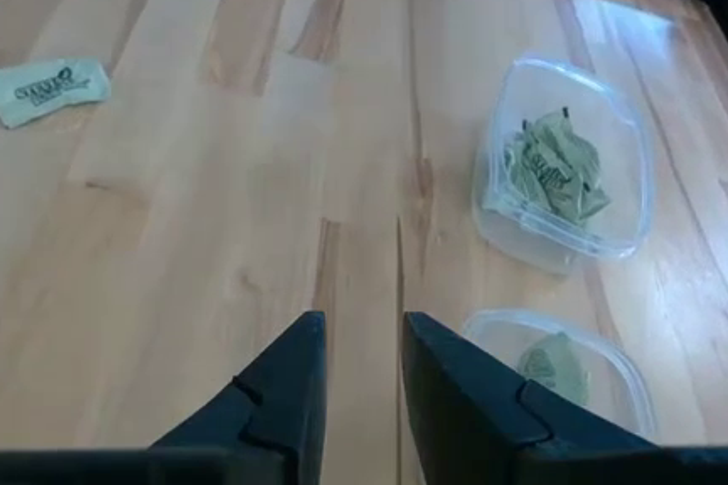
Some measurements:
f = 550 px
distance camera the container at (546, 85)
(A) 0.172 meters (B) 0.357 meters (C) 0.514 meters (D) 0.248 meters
B
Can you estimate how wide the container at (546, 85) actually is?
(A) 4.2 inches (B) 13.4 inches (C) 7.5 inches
A
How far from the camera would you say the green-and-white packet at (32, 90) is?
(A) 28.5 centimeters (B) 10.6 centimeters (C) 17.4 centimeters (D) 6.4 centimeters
A
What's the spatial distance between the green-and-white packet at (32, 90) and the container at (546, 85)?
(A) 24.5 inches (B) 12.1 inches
B
